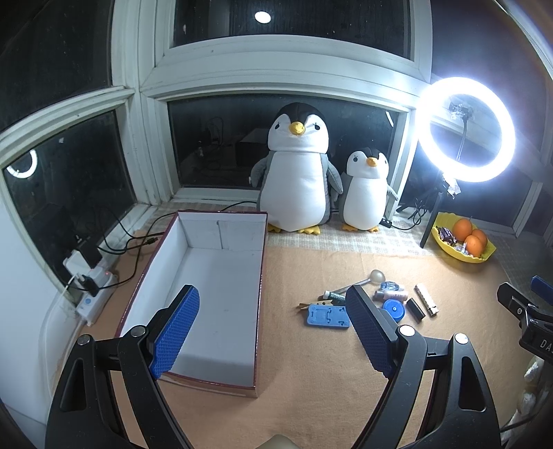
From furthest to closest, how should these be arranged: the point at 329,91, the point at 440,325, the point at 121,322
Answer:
the point at 329,91 > the point at 440,325 > the point at 121,322

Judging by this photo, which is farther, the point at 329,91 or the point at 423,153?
the point at 423,153

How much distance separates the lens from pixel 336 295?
0.360 meters

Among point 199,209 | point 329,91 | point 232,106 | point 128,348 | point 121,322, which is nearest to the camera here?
point 128,348

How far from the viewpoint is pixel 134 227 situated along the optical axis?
51.8 cm

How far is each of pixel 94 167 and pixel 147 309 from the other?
38.1 centimetres

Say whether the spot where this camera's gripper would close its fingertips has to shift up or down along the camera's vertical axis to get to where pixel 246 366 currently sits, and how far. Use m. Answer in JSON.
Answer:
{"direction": "down", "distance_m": 0.173}

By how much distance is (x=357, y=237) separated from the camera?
1.696ft

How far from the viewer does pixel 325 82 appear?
0.369 m

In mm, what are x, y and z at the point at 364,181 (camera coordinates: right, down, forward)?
(216, -112, 457)

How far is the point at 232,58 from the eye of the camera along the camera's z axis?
351 mm

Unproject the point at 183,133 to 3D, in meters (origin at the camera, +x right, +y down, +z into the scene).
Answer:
(-0.259, -0.283, 0.542)

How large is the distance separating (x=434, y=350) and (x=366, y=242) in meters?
0.479

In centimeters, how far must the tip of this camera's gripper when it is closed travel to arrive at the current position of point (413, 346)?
9.1

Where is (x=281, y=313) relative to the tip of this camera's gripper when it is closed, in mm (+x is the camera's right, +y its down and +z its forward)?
(18, 112, 222)

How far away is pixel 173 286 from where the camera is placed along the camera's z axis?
0.380 m

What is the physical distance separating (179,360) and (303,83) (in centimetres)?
58.1

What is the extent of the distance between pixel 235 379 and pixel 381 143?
0.628m

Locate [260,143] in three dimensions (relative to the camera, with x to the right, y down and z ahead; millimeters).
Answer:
(-31, -233, 546)

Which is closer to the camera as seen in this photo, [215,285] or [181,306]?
[181,306]

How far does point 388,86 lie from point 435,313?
501 mm

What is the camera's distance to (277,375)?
264 mm

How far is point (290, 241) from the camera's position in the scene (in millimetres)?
502

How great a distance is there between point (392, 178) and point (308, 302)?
16.38 inches

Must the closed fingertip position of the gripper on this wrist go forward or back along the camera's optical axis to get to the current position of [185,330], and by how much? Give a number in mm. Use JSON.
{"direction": "back", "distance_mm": 42}

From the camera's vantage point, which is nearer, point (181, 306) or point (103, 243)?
point (181, 306)

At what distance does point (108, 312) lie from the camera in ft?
1.030
